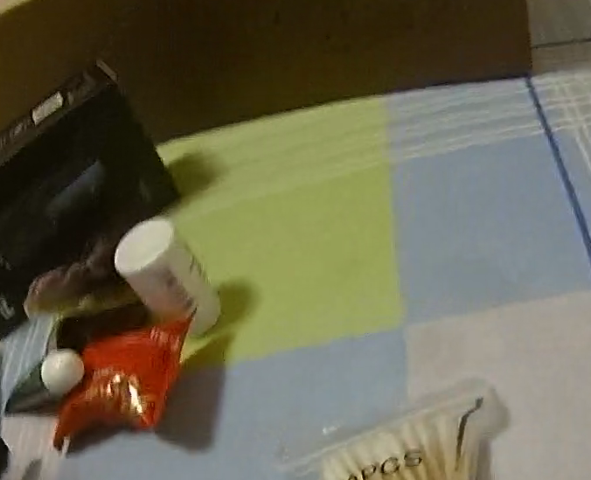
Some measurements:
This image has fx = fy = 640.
Tell me the distance from the viewpoint to the surface at <155, 25>.
A. 0.159 m
B. 0.325 m
Answer:
B
At what distance from the camera does the surface at <352, 463> appear?
A. 0.343 m
B. 0.157 m
Answer:
B
Let me know the depth of the surface at <191, 417>.
A. 0.242 m
B. 0.500 m
C. 0.348 m
Answer:
A
Can you measure the surface at <88, 26> to the surface at <179, 390>?
A. 0.202 m
B. 0.120 m
C. 0.072 m
Answer:
A
Measured from the camera, is the surface at <179, 390> farther than the surface at <88, 26>?
A. Yes
B. No
Answer:
B
Find the depth of the surface at <231, 40>.
A. 0.185 m
B. 0.328 m
C. 0.105 m
D. 0.581 m
Answer:
B
What distance is the surface at <522, 20> from the camera at?
A. 0.292 m
B. 0.165 m
C. 0.052 m
D. 0.093 m
Answer:
A
